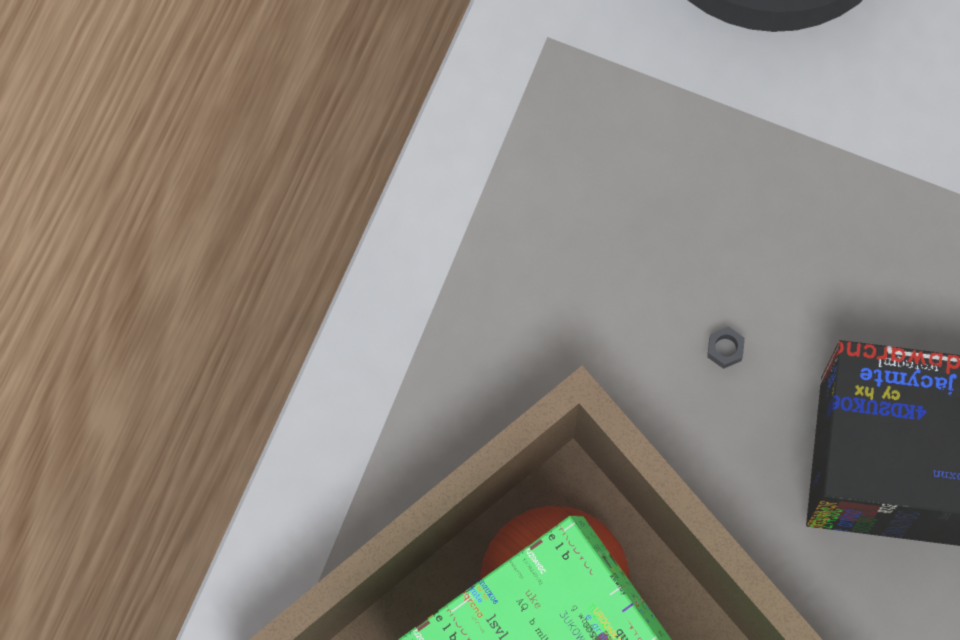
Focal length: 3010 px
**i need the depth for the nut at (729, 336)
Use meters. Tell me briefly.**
About 1.40 metres.

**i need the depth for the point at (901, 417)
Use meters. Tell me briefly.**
About 1.32 metres.

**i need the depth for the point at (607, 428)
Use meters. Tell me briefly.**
About 1.32 metres.

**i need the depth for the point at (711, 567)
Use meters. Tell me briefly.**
About 1.33 metres.

